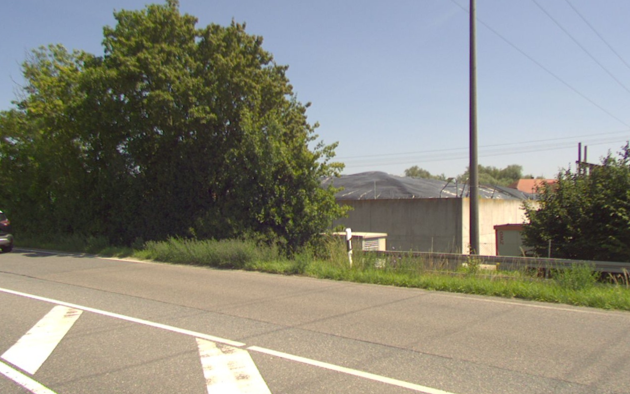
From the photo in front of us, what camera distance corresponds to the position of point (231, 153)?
49.7 feet

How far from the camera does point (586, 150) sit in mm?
32299

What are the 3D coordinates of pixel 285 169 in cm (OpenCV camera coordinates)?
(-88, -79, 1475)

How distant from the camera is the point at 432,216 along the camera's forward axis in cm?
2650

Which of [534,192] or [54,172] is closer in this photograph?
[534,192]

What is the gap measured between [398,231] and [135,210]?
14.6 meters

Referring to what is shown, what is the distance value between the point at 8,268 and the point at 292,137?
9.09m

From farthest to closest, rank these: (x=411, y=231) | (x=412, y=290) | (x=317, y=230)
(x=411, y=231)
(x=317, y=230)
(x=412, y=290)

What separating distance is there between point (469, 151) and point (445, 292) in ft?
36.7

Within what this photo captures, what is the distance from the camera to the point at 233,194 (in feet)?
49.3

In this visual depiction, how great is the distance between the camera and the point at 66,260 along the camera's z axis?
15.6m

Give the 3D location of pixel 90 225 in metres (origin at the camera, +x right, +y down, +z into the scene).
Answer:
(-9.10, 1.14, 20.05)

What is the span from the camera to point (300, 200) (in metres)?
15.1

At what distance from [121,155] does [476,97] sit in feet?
45.2

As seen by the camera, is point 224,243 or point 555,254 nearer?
point 224,243

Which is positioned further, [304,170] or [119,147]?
[119,147]

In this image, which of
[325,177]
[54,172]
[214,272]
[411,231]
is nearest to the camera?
[214,272]

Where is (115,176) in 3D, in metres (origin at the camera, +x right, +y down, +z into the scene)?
(-7.85, -0.76, 19.47)

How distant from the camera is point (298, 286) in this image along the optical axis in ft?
33.3

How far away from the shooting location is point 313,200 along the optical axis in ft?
48.4

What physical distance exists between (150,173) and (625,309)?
1528 centimetres

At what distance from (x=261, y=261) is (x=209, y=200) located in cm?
514

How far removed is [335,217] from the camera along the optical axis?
14.1m
